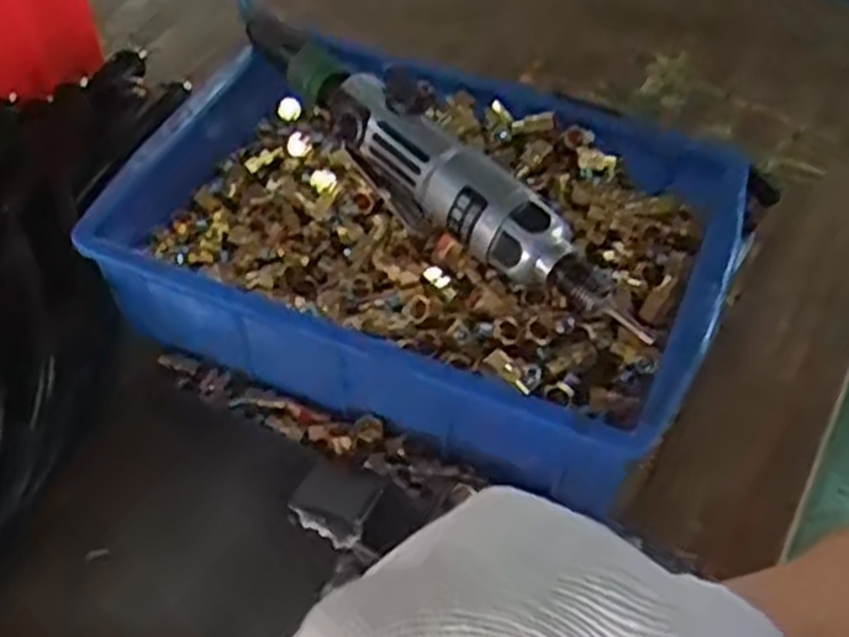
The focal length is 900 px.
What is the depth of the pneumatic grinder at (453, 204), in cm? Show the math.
Edge pixels: (288, 82), (655, 340)
Physical size ≈ 22.8 cm
Apparent size = √((655 - 288)² + (340 - 82)²) = 449 px
Distance from the camera = focal length · physical size / apparent size = 900 · 22.8 / 449 = 45.7 cm
